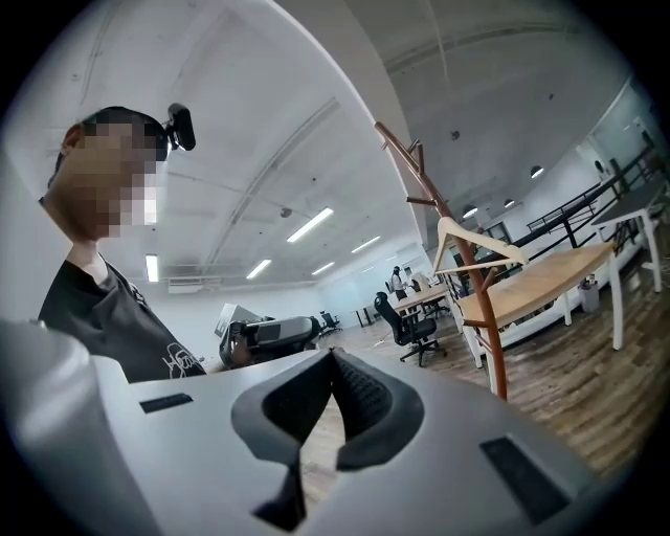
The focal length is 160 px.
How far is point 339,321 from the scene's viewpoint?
19.918ft

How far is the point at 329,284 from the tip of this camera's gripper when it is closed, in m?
6.295

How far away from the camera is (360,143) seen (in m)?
2.273

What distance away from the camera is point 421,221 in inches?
121.82

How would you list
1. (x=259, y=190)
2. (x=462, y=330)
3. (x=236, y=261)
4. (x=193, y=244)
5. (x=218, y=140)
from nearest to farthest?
1. (x=218, y=140)
2. (x=462, y=330)
3. (x=259, y=190)
4. (x=193, y=244)
5. (x=236, y=261)

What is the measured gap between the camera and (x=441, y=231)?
415mm

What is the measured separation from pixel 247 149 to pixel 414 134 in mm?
2757

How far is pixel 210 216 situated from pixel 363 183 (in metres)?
3.232

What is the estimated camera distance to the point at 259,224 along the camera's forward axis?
11.227 ft

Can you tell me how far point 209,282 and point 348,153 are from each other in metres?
4.599

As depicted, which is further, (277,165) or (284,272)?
(284,272)

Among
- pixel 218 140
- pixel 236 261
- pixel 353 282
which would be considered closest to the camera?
pixel 218 140

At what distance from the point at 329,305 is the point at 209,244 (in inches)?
181.80

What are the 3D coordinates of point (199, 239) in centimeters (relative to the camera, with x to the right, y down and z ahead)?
(-287.2, -63.7, 272.4)

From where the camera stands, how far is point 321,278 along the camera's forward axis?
6542mm

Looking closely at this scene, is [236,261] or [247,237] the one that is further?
[236,261]

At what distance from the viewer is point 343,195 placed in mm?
3520

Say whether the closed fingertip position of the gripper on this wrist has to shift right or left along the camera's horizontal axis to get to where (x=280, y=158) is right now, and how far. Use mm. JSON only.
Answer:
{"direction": "left", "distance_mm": 820}

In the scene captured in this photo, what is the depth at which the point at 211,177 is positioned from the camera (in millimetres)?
1770

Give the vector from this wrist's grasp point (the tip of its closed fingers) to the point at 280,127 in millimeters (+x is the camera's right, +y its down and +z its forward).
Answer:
(-694, -1867, 1450)

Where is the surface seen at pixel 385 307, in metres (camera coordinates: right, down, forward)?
(0.707, 0.531, 2.120)

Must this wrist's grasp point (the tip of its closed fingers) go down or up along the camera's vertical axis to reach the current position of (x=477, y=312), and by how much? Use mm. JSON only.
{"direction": "down", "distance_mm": 227}

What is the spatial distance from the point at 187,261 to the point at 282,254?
287.9cm

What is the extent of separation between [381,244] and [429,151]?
354.8 centimetres

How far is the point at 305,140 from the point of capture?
6.119 ft

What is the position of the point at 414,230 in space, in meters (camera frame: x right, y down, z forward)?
(2.897, -1.411, 5.376)

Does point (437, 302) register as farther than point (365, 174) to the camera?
Yes
